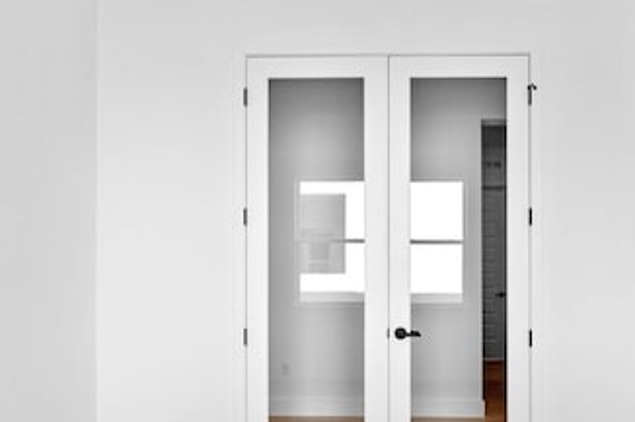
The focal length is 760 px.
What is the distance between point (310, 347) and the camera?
403 cm

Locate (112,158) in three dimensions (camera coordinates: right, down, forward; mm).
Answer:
(-1092, -272, 4173)

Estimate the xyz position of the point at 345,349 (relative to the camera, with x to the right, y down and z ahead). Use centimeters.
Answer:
(15, 74, 401)

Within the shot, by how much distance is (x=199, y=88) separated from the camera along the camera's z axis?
4181 mm

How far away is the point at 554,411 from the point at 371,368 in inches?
39.1

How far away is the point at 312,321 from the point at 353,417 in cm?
56

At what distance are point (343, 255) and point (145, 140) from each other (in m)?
1.23

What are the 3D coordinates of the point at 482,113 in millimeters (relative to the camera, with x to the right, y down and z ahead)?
(885, -518, 4059)

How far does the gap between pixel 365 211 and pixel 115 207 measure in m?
1.33

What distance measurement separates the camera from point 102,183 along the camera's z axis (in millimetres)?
4169

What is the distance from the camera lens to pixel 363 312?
13.2 ft

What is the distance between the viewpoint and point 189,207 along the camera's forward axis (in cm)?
412

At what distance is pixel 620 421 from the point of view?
3.80m

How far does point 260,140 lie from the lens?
4154 mm

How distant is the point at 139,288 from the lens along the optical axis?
161 inches

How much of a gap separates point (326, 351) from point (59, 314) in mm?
1347

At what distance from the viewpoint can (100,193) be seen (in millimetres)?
4161

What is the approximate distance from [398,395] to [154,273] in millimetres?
1457
